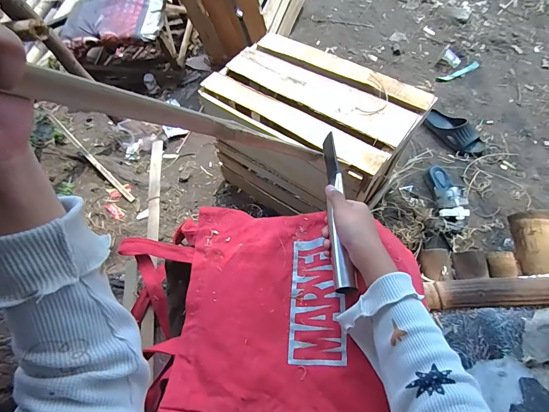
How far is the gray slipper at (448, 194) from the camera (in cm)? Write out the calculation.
Edge pixels: (439, 166), (457, 231)
True size parallel to the image plane ≈ 23.7 cm
Size in the image = sqrt((457 - 439)^2 + (231 - 166)^2) = 67 px
Focal length ≈ 330 px
Depth = focal length * true size / size in the image = 330 * 23.7 / 67 = 116.7 cm
